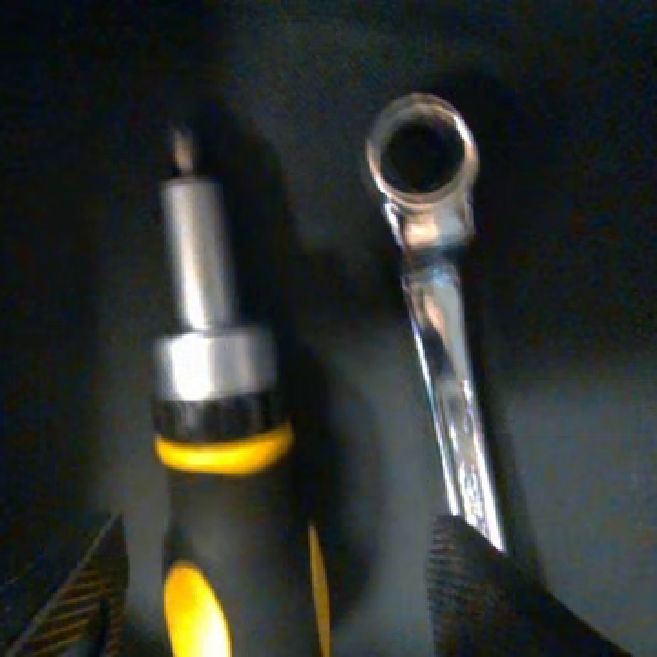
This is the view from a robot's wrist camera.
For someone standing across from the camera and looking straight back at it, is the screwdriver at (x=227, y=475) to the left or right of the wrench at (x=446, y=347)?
right
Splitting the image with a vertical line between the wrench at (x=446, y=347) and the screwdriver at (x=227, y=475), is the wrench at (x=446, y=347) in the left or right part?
right
